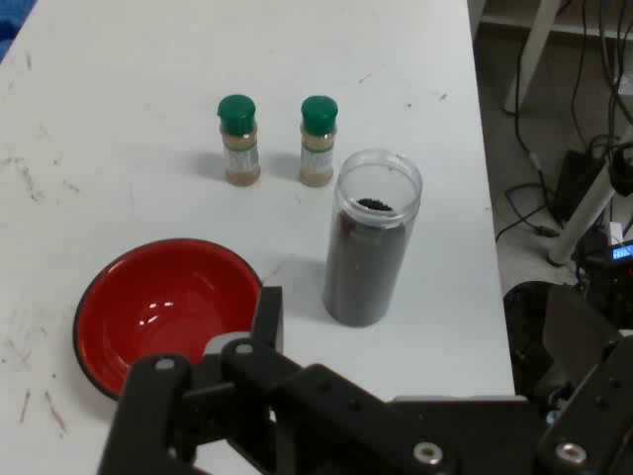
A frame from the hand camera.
In the real world, how wide is the jar?
about 0.06 m
Which has more distance from the camera: the jar or the bowl?
the bowl
